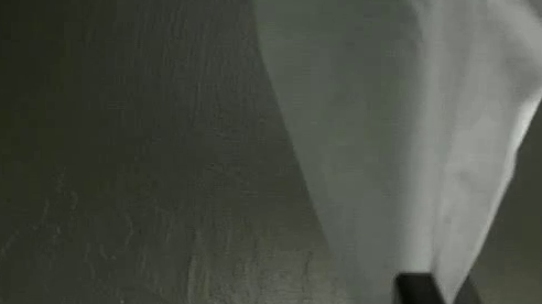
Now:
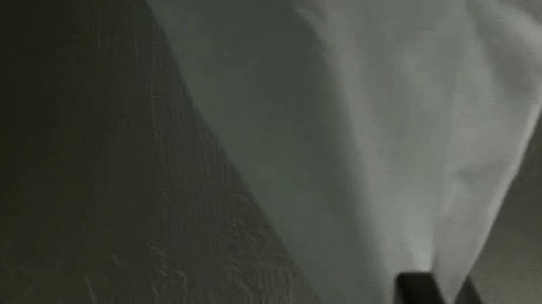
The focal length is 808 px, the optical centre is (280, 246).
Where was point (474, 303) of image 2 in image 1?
on the gripper
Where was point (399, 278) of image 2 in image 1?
on the gripper
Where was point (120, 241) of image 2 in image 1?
[26, 152]
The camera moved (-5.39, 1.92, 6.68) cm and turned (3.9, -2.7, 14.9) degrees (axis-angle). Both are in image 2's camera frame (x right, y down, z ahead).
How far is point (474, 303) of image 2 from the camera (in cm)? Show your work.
In image 1: it moves with the camera, so can't triangulate
Depth: about 15.0 cm
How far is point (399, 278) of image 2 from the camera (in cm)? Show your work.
In image 1: it moves with the camera, so can't triangulate
Depth: about 16.3 cm
